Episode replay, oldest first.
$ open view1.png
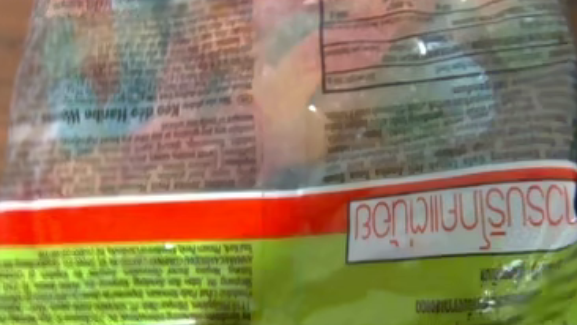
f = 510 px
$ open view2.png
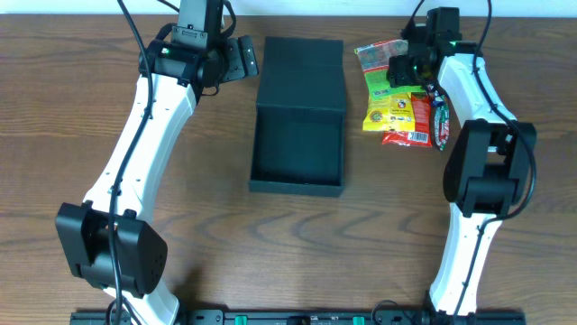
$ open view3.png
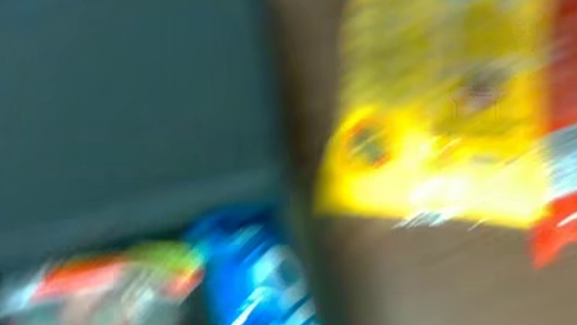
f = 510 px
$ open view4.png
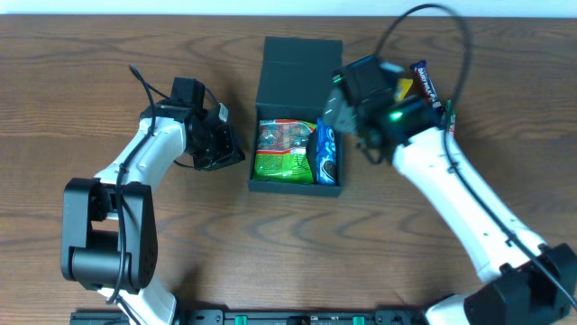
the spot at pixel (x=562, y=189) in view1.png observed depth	86 mm
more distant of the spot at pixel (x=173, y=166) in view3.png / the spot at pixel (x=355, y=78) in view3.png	the spot at pixel (x=355, y=78) in view3.png
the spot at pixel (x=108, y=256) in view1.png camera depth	105 mm
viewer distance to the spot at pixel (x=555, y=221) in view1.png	84 mm
